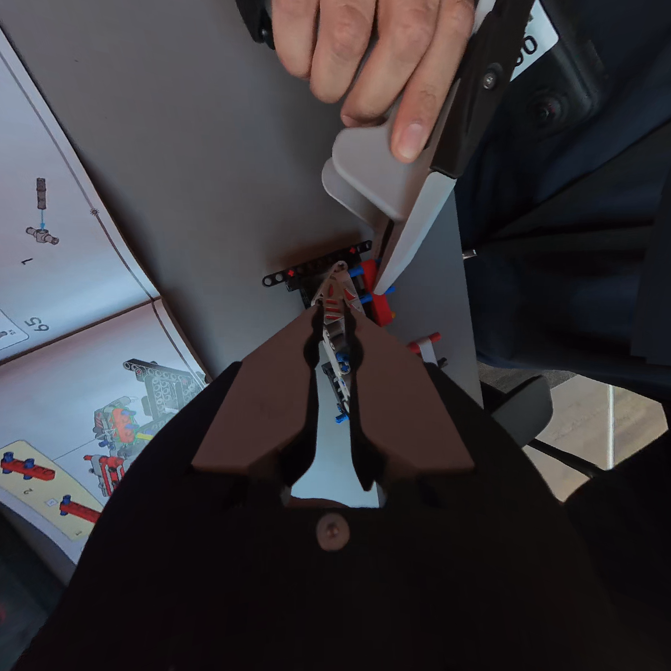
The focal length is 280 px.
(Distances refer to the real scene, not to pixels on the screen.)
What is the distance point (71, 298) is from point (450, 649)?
0.706ft

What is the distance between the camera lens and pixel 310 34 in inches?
4.86

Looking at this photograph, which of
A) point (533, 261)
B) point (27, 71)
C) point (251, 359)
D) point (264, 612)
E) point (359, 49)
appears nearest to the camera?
point (264, 612)

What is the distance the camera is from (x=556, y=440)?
1541 millimetres

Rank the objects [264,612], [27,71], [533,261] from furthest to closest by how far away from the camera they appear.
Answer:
[533,261] > [27,71] > [264,612]

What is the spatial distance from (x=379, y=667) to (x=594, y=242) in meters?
0.31

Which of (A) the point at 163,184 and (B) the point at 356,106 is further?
(A) the point at 163,184

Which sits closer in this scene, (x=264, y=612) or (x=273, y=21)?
(x=264, y=612)

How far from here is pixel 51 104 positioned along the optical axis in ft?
0.50

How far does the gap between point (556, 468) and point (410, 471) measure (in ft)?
7.04

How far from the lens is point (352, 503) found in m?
0.26

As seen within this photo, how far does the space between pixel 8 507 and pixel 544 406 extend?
0.63m

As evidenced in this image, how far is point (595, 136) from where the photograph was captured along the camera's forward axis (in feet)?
0.71

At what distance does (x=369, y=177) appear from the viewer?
13.7 cm

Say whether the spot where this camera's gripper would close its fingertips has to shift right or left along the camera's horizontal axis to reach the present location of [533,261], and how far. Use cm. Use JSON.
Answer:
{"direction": "right", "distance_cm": 19.3}

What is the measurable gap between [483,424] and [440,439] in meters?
0.01

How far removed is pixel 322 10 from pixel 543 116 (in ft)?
0.49

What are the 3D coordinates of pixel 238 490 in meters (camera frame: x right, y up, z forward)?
(-0.021, -0.034, 0.061)

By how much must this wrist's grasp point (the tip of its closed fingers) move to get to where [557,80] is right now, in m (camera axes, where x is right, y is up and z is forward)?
(0.124, 0.127, 0.005)

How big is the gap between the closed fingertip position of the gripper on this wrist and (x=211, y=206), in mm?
112

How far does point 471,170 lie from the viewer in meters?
0.29

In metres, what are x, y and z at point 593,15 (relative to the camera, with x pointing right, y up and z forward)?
(0.184, 0.229, 0.201)

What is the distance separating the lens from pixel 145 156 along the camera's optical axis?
169mm

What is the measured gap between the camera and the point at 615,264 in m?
0.23

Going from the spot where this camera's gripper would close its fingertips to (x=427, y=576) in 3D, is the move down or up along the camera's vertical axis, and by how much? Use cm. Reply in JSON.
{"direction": "down", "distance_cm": 5.3}

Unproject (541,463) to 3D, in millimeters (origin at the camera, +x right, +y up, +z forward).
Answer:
(1117, -696, 1530)
